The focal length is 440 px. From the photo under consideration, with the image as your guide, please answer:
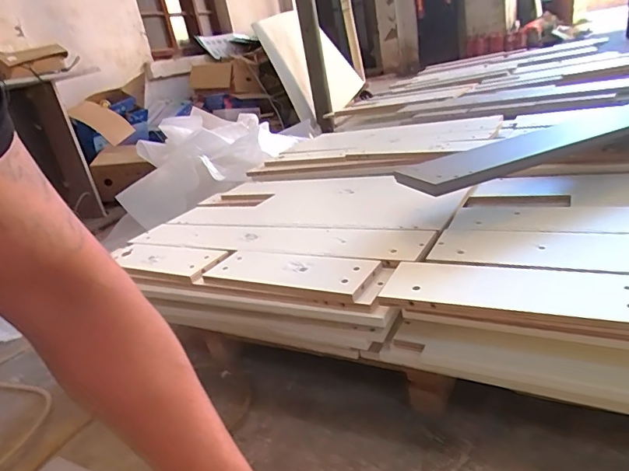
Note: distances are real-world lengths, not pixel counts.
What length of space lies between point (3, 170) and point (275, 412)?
31.25 inches

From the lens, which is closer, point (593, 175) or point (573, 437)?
point (573, 437)

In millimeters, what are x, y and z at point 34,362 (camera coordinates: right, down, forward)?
(-740, 337, 1168)

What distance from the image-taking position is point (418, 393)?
813mm

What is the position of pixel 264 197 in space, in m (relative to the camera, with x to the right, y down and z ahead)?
(-0.156, -0.120, 1.376)

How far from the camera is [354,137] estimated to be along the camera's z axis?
1750 millimetres

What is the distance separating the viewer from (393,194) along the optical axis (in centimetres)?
121.6

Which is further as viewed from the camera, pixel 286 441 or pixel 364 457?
pixel 286 441

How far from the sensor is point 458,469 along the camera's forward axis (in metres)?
0.72

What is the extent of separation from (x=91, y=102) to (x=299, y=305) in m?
2.34

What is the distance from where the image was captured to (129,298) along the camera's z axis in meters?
0.35

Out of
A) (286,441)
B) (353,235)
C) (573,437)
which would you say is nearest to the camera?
(573,437)

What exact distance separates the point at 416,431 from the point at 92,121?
2.44 m

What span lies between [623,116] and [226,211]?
1.23 meters

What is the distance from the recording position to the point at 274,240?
38.84 inches

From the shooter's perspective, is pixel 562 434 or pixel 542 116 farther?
pixel 542 116

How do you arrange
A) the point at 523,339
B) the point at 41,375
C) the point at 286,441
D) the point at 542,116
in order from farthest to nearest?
the point at 542,116 → the point at 41,375 → the point at 286,441 → the point at 523,339

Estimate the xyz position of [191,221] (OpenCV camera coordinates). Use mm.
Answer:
(-337, -40, 1213)

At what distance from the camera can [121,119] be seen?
100.42 inches

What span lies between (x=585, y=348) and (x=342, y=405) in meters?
0.48

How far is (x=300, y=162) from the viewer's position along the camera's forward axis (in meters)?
1.50

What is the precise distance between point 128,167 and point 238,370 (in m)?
1.70

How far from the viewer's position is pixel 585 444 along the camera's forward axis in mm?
715
